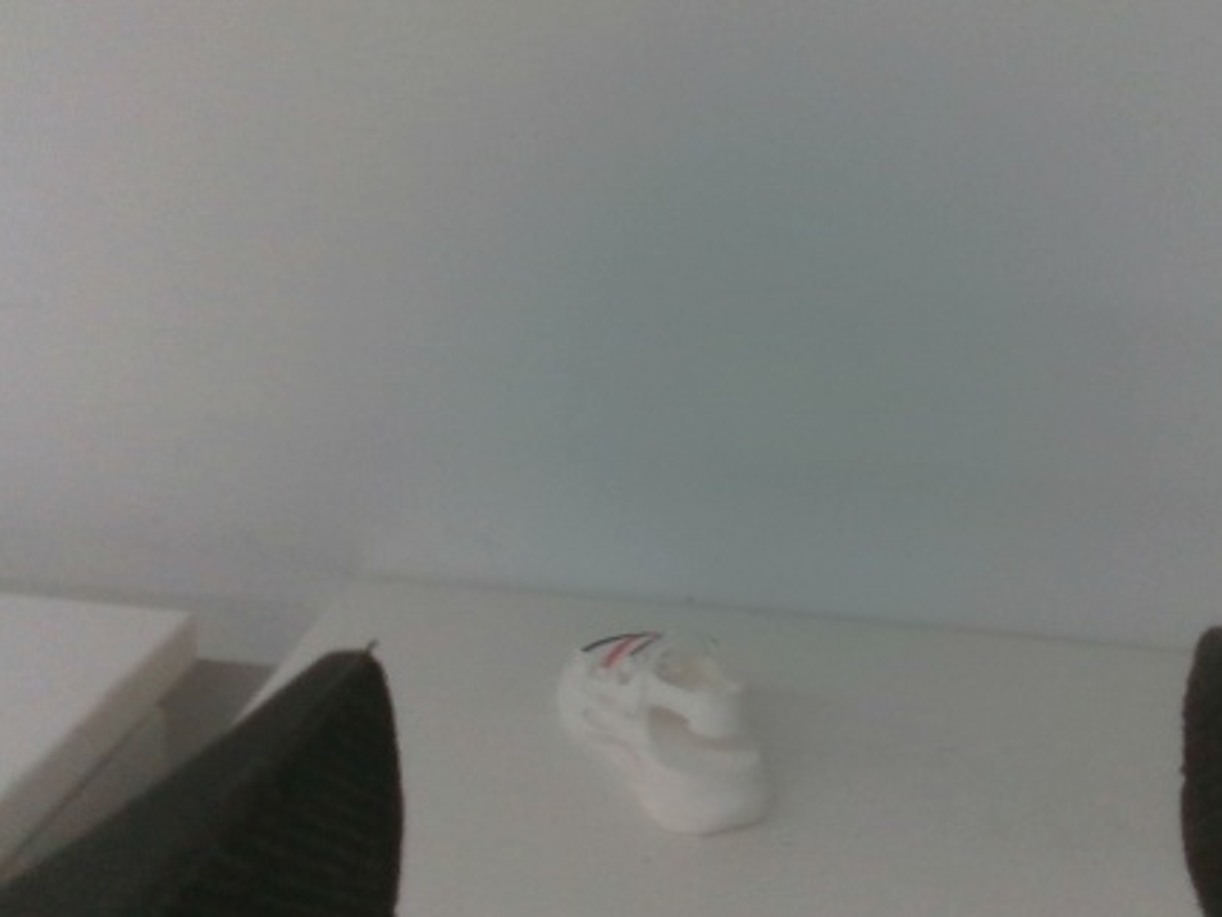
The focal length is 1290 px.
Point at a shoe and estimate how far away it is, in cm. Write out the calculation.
Position in the image: (663, 735)
Edge pixels: (591, 644), (761, 814)
Size in the image = √((761 − 591)² + (814 − 644)²) = 240 px
True size ≈ 10.1 cm
Distance from the camera = focal length × true size / size in the image = 1290 × 10.1 / 240 = 54.3 cm
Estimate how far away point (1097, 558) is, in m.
0.654
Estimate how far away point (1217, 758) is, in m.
0.110
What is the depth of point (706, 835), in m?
0.489
